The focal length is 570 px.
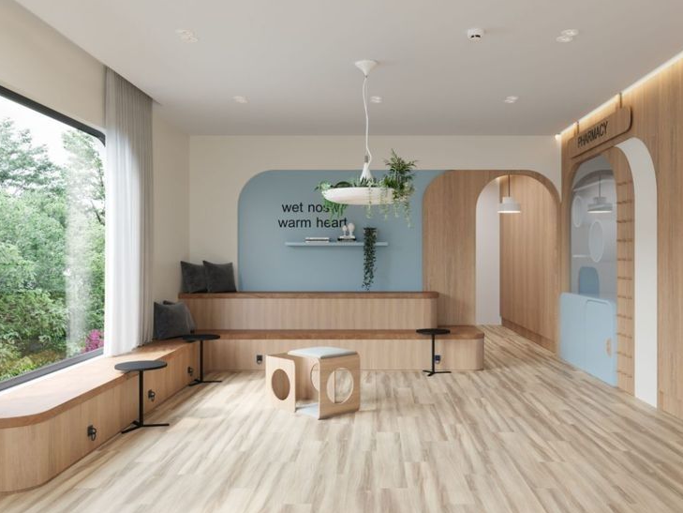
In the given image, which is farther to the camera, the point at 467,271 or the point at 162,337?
the point at 467,271

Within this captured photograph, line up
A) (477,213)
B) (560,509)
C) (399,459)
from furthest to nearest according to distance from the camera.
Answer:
1. (477,213)
2. (399,459)
3. (560,509)

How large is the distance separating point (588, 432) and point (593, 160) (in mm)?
3403

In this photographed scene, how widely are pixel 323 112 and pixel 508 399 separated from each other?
3530mm

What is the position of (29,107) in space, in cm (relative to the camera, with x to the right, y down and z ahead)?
(-229, -109, 419)

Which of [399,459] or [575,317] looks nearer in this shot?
[399,459]

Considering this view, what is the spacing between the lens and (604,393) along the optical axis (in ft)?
18.2

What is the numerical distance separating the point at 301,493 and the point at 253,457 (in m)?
0.70

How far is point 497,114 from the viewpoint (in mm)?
6416

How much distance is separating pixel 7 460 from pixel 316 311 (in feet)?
14.0

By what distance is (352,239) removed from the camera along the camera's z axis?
755cm

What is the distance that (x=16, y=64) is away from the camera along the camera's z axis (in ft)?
12.6

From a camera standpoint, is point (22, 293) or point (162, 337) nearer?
point (22, 293)

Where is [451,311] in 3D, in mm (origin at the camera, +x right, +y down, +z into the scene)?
(1466, 740, 7663)

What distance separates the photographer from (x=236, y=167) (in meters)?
7.63

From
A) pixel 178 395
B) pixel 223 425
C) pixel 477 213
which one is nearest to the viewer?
pixel 223 425

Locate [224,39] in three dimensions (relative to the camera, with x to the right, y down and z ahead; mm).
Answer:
(-850, -1571, 4155)

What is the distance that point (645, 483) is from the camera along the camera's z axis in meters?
3.38

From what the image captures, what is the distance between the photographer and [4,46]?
3.70m

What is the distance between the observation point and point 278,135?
7570mm

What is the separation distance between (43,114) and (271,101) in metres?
2.18

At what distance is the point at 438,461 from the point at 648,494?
1.21 meters

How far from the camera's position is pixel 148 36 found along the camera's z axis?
13.4 ft
